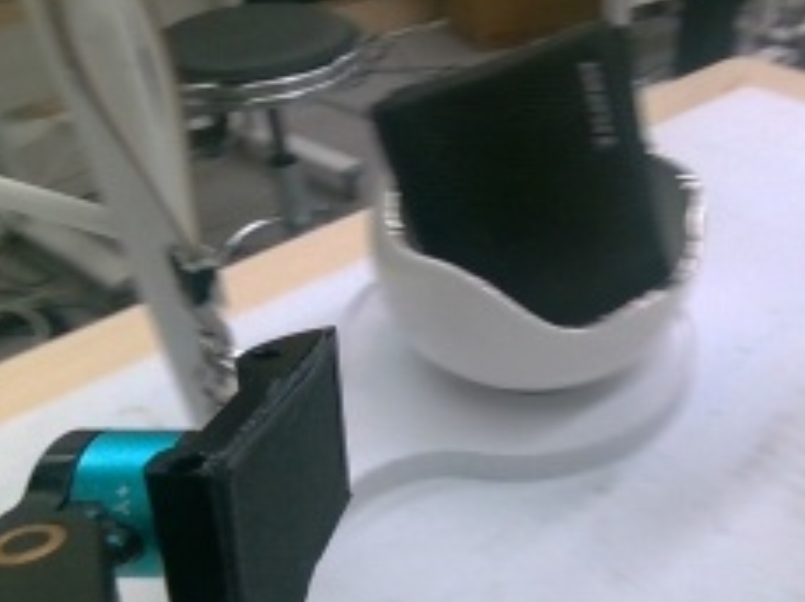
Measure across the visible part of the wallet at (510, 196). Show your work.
Actual size ~ 9.9 cm
Opposite edges: (406, 229), (647, 155)
Size in the image = sqrt((647 - 406)**2 + (229 - 155)**2) = 252 px
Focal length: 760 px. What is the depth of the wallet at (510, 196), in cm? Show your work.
Distance from the camera = focal length * actual size / size in the image = 760 * 9.9 / 252 = 29.9 cm
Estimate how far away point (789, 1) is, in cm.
264.4
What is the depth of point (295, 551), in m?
0.09
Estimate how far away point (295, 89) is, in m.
1.01
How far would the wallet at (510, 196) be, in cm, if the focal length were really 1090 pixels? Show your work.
Distance from the camera = focal length * actual size / size in the image = 1090 * 9.9 / 252 = 42.8 cm
